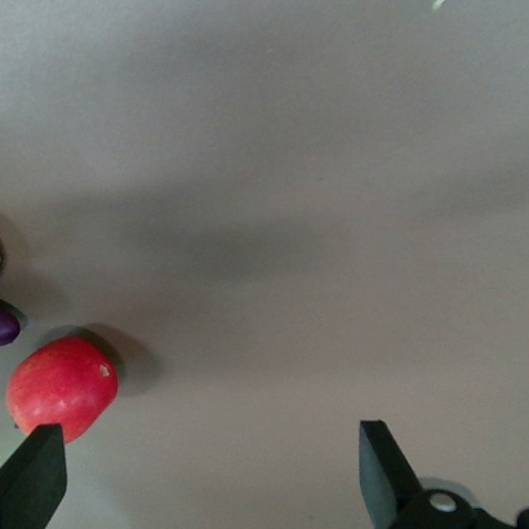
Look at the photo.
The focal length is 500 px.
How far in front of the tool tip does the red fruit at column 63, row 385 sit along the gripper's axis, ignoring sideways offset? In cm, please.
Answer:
About 18.1 cm.
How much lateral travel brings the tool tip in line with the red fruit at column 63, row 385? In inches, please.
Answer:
Something like 4.5 in to the left.
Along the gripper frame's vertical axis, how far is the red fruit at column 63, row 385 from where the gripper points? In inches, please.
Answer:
It's 2.2 in down.
